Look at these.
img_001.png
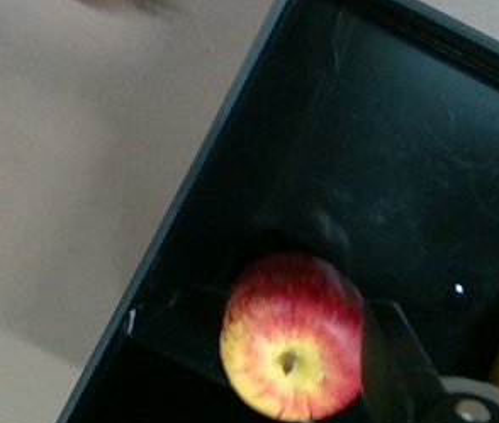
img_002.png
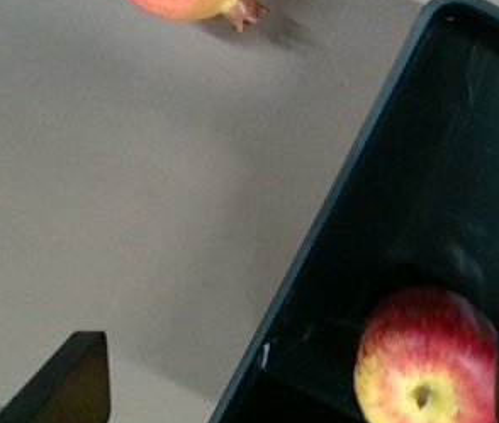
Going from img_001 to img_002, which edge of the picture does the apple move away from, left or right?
left
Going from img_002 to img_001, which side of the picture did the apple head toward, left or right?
left
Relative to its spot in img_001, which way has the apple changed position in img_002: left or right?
right
